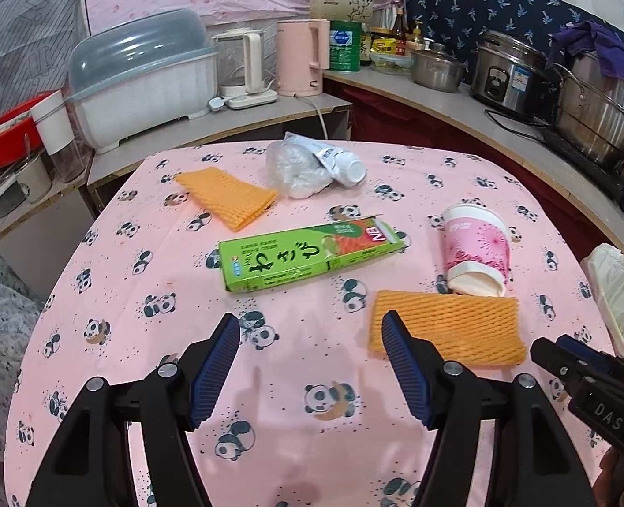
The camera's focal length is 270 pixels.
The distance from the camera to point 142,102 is 47 cm.
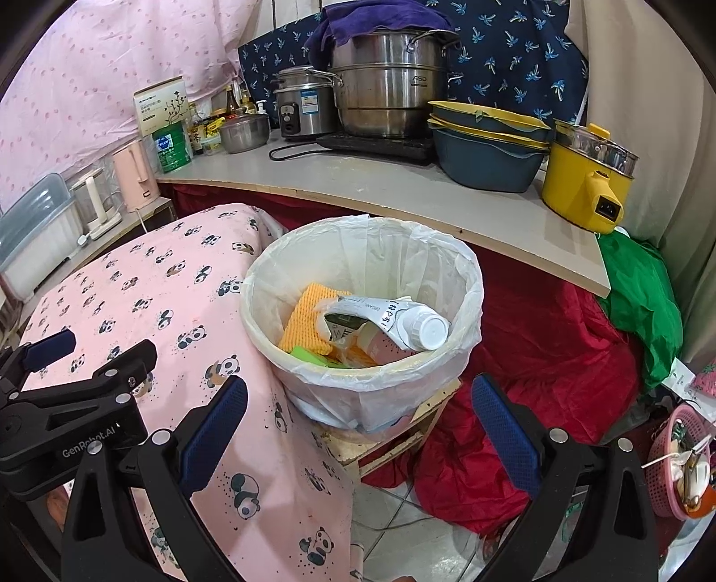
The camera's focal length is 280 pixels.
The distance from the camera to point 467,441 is 64 cm.
